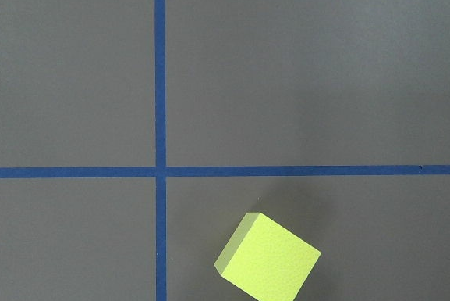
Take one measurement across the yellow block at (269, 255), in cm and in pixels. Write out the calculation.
Real span ~ 6.0 cm
Edges: (246, 292), (287, 229)
Span in pixels = sqrt((287 - 246)**2 + (292 - 229)**2) = 75 px
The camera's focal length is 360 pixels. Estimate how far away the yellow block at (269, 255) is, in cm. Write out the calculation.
Depth = focal length * real span / span in pixels = 360 * 6.0 / 75 = 28.8 cm
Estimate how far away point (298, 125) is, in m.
0.36
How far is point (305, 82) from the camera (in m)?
0.37
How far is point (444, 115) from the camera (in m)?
0.38
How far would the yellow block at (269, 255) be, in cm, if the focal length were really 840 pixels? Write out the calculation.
Depth = focal length * real span / span in pixels = 840 * 6.0 / 75 = 67.2 cm
